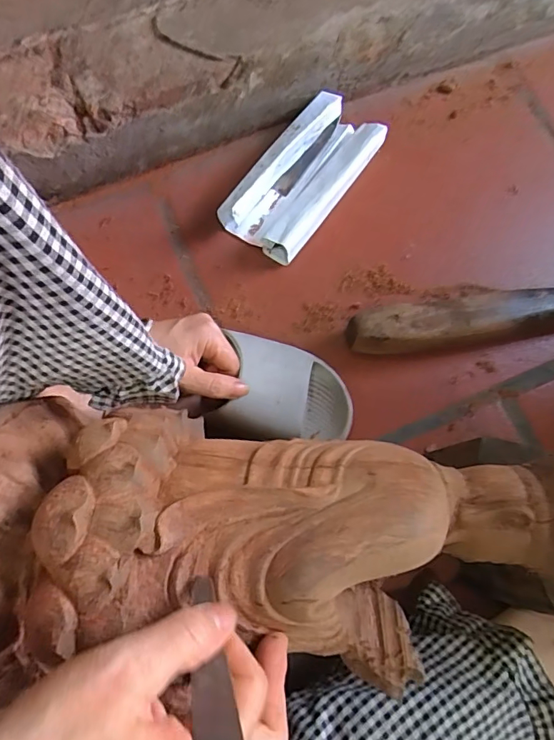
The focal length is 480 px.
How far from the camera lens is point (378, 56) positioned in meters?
0.613

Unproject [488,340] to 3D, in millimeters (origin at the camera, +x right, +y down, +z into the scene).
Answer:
(236, -33, 534)

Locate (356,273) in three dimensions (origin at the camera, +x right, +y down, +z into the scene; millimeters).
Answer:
(93, -113, 559)

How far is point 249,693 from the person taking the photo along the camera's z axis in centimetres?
19.2

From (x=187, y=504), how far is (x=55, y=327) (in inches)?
4.51

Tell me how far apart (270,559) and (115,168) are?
1.526ft

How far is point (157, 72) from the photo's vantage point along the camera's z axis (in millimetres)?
494

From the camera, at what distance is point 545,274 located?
1.952 ft

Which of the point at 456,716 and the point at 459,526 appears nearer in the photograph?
the point at 459,526

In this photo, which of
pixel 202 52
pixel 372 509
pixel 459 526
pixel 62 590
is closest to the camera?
pixel 62 590

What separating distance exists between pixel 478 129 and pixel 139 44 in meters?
0.457

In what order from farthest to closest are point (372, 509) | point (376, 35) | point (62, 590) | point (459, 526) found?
point (376, 35) > point (459, 526) > point (372, 509) > point (62, 590)

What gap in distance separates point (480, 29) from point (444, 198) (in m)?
0.278

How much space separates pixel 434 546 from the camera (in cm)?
26.0

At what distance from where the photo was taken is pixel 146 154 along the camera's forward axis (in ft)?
1.773

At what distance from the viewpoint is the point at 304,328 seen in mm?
527

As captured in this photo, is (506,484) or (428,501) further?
(506,484)

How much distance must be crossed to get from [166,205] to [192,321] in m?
0.213

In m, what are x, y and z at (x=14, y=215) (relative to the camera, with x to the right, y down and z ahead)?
(-0.086, -0.051, 0.157)

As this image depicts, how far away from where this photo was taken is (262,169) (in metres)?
0.538

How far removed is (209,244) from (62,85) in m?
0.210

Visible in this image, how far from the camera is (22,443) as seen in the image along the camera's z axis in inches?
11.16

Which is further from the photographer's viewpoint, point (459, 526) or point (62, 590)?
point (459, 526)
